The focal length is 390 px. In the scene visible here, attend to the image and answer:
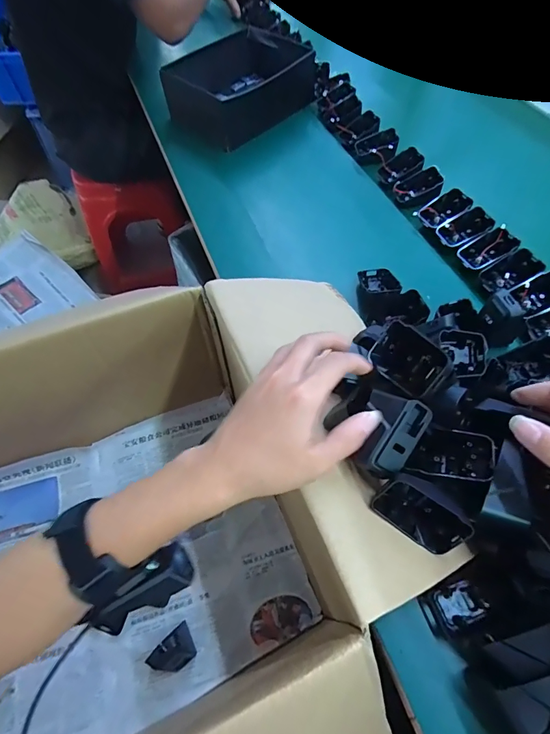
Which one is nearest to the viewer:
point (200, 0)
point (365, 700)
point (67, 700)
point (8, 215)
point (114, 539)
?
point (114, 539)

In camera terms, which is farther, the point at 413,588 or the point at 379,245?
the point at 379,245

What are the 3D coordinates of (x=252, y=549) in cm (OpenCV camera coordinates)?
(-3.0, 24.8, 53.2)

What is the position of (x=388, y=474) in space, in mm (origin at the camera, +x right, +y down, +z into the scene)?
(91, 86, 315)

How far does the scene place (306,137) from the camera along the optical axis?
2.362 ft

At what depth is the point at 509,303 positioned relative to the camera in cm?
42.2

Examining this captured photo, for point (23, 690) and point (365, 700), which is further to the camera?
point (23, 690)

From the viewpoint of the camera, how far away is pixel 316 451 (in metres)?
0.269

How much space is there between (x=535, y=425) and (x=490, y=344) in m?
0.211

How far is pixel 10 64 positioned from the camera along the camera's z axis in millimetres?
1376

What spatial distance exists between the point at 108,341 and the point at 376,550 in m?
0.337

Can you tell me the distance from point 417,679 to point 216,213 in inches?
24.76

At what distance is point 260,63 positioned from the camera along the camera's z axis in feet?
2.717

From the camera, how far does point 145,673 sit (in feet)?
1.558

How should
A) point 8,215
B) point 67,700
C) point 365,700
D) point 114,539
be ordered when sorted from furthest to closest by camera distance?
point 8,215 → point 67,700 → point 365,700 → point 114,539

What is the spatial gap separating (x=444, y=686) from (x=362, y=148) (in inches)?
28.82

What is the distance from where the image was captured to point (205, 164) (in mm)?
690

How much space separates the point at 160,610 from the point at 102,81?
1.023 meters

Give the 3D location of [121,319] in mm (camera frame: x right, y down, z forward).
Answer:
(-161, -50, 413)

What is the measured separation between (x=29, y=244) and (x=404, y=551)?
1.026 meters

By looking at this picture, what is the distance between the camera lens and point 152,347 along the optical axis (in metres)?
0.464

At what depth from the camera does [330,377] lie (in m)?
0.282

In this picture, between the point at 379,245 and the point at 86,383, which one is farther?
the point at 379,245
